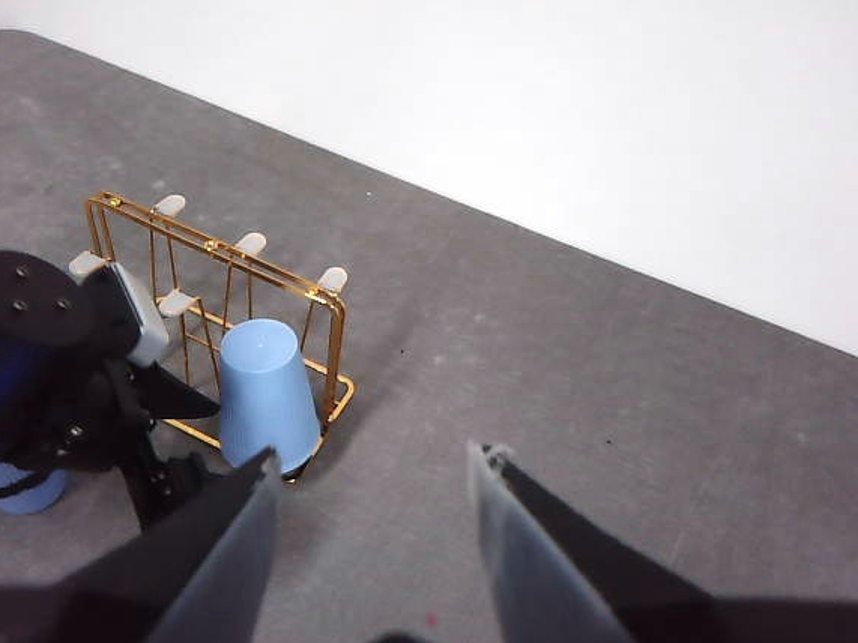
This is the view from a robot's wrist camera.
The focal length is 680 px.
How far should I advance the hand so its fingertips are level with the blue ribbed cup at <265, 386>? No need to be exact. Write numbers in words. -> Thirty-two centimetres
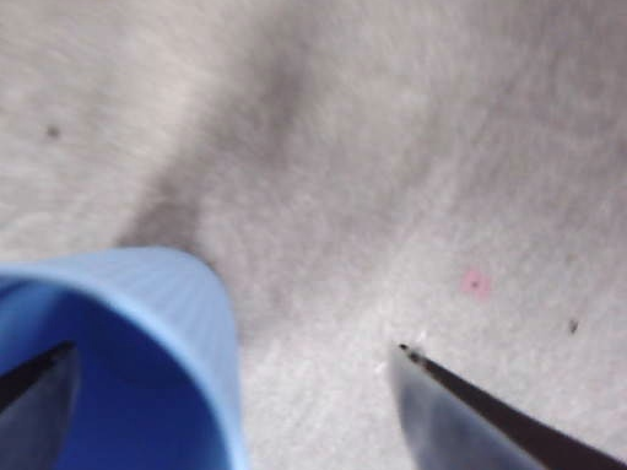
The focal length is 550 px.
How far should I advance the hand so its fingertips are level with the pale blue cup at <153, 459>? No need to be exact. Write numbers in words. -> Two centimetres
